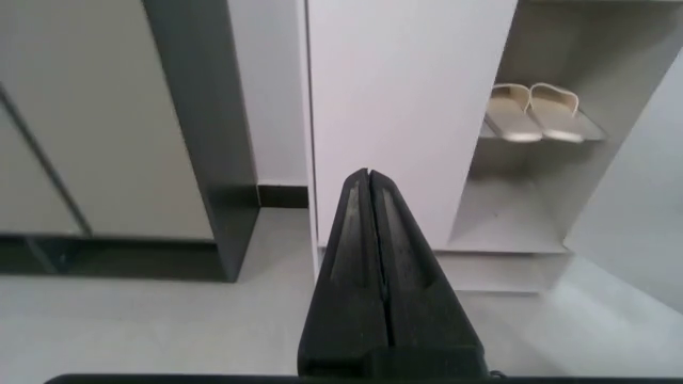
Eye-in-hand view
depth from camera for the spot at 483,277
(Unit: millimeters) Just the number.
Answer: 719
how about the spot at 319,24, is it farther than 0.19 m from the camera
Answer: Yes.
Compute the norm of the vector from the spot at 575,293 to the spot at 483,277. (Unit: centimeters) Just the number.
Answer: 19.1
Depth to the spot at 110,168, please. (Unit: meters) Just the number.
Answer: 0.553
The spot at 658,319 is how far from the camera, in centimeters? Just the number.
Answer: 68.2
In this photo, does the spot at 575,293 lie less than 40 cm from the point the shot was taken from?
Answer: No.
